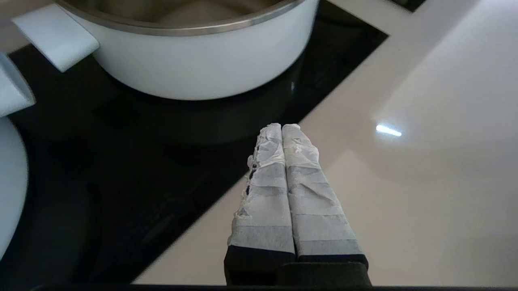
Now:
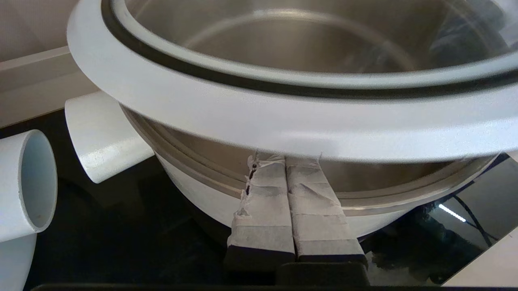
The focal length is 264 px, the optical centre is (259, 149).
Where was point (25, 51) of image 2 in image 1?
out of view
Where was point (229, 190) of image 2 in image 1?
[155, 30]
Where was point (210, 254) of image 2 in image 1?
[165, 122]
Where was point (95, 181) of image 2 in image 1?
[61, 69]
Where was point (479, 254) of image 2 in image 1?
[347, 81]
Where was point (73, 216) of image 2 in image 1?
[48, 126]
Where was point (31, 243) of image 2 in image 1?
[20, 146]
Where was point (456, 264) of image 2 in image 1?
[333, 89]
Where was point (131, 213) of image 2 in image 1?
[95, 113]
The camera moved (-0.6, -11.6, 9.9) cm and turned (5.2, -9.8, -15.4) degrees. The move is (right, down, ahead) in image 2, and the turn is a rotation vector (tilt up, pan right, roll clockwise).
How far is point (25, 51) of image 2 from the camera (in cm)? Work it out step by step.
Match in image 1: out of view, so can't triangulate
Depth by eye ≈ 33.3 cm
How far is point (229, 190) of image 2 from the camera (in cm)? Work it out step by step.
Match in image 1: (155, 30)
Lens distortion: small
Without the rotation = (155, 30) rotated by (-5.2, 9.8, 15.4) degrees = (236, 46)
Shift in y = 46 - 190 = -144 px
Pixels from centre = 46 - 149 = -103 px
Depth = (focal length * move down - pixels from centre * move ahead) / shift = (264 * (-11.6) - (-103) * 9.9) / (-144) = (-3062.4 - (-1019.7)) / (-144) = -2042.7 / (-144) = 14.2 cm
